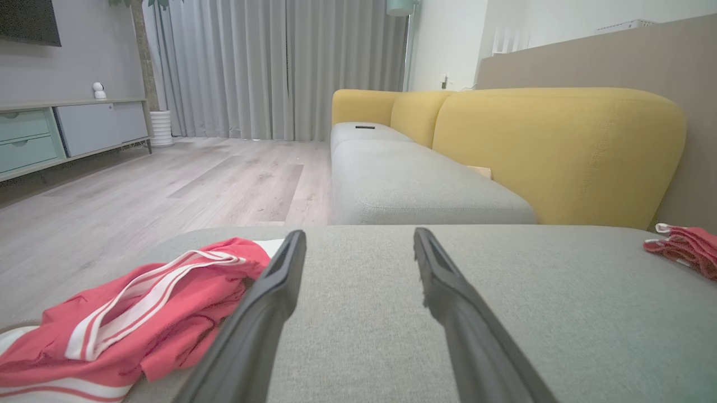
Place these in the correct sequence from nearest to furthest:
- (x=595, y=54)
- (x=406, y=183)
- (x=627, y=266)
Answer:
1. (x=627, y=266)
2. (x=406, y=183)
3. (x=595, y=54)

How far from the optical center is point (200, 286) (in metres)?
0.256

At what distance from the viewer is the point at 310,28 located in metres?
3.286

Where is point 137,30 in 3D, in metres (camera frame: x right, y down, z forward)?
(-2.144, -1.780, 2.516)

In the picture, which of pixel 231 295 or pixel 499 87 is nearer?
pixel 231 295

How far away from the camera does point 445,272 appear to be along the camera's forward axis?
8.0cm

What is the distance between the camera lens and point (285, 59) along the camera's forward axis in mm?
3376

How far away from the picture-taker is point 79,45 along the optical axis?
2.098 metres

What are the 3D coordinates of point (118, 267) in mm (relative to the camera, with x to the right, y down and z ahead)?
(-872, 195, 959)

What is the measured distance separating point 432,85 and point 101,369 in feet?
9.526

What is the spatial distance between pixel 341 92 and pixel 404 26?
1.415 m

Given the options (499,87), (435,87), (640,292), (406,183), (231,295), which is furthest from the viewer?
(435,87)

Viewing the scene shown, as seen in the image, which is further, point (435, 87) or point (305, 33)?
point (305, 33)

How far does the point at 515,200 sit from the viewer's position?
81.6 cm

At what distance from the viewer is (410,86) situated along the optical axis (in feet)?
10.744

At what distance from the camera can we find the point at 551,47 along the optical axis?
1191mm

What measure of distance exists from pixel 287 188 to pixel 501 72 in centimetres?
149.5

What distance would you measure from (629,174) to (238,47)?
3.888 meters

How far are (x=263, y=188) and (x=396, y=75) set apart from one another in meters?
2.696

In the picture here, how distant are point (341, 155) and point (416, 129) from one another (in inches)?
35.83

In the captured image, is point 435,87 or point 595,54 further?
point 435,87

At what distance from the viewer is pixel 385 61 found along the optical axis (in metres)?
3.531

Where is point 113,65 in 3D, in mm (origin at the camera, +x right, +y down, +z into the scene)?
(-2359, -1434, 2503)
